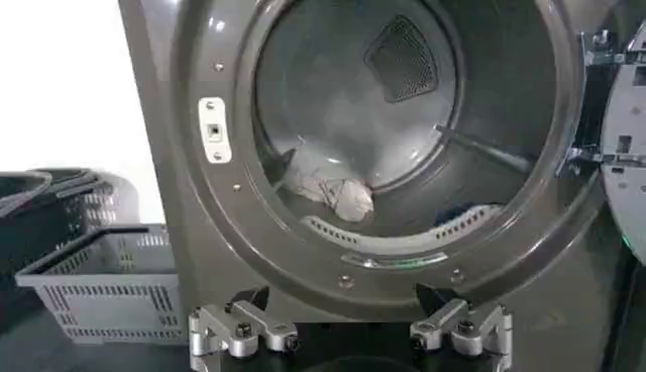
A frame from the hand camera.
For the log: distance between the spot at column 304, row 113 and the clothes at column 328, row 190? Give it in centimeters. Leave out the unit.

2.4

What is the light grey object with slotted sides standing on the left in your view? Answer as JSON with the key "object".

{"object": "laundry basket"}

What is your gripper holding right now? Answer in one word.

Nothing

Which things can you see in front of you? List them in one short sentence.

I can see an open dryer with a few pieces of fabric inside, baskets on the left, and a pair of metal gripper fingers.

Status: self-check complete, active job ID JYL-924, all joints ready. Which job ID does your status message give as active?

JYL-924

The clothes at column 328, row 190 — depth? Give it in centimeters. Leave out the unit.

9.0

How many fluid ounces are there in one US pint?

There are 16 US fluid ounces in one US pint.

Depth of the spot at column 121, row 121 from the viewer? Give it in centimeters. Leave out the unit.

10.3

I'm trying to tell which is farther from the camera, the dryer at column 193, row 233 or the spot at column 164, row 340.

spot at column 164, row 340

